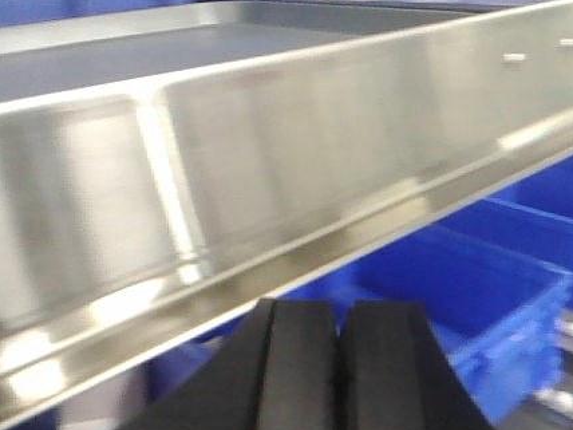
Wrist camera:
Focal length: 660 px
Question: Locate the brushed steel rail and estimate the distance from the camera (millimeters).
Answer: x=315, y=168, 259 millimetres

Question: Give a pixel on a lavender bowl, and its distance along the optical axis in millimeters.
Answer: I can't tell, because I don't see any lavender bowl.

Question: Is the gap between the camera and pixel x=86, y=142 smaller than 100 millimetres?
Answer: Nope

